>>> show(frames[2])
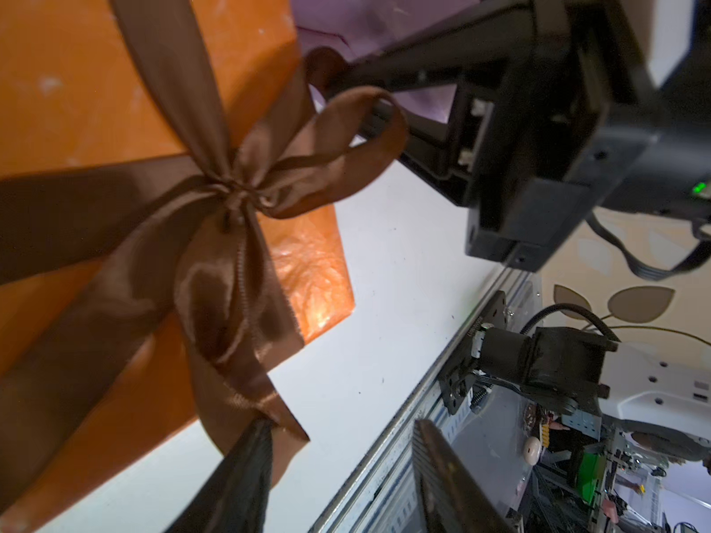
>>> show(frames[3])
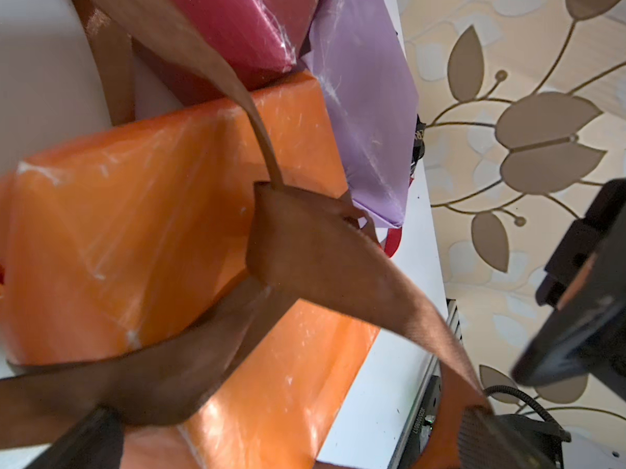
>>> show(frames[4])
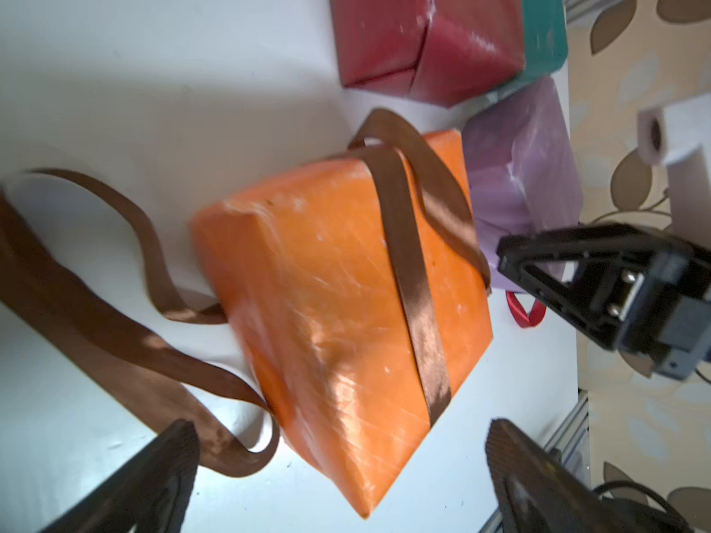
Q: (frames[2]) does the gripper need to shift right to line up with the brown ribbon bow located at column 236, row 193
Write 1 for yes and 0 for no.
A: 0
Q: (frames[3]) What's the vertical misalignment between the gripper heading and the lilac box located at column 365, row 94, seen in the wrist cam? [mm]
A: up: 61 mm
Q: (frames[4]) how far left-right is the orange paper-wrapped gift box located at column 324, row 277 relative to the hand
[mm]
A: left: 7 mm
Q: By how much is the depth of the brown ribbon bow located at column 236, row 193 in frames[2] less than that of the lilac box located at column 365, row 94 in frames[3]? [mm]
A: 110 mm
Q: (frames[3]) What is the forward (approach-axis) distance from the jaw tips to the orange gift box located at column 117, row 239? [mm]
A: 12 mm
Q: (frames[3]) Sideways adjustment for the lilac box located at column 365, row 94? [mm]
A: right: 45 mm
